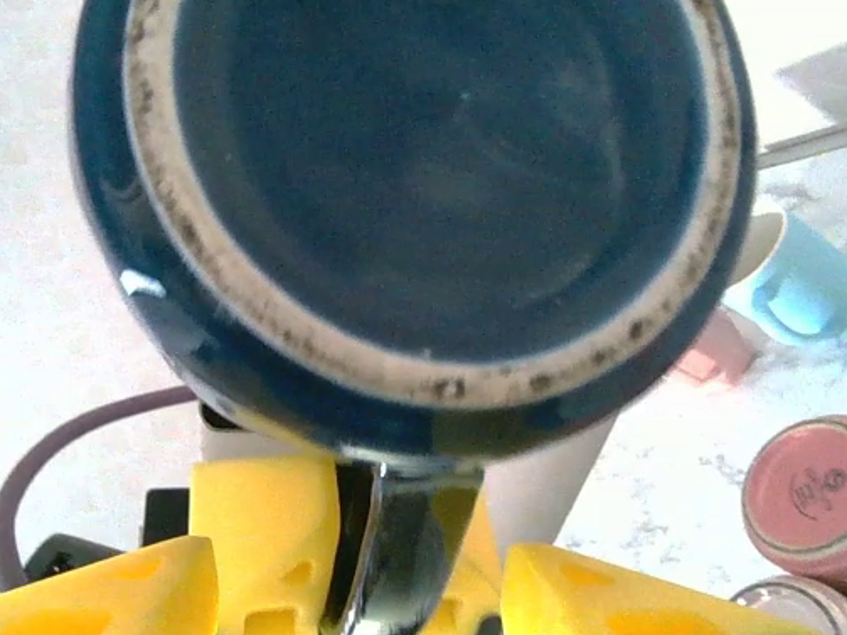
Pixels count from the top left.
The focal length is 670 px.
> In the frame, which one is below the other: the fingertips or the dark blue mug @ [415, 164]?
the fingertips
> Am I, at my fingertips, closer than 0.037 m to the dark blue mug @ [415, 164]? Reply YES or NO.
NO
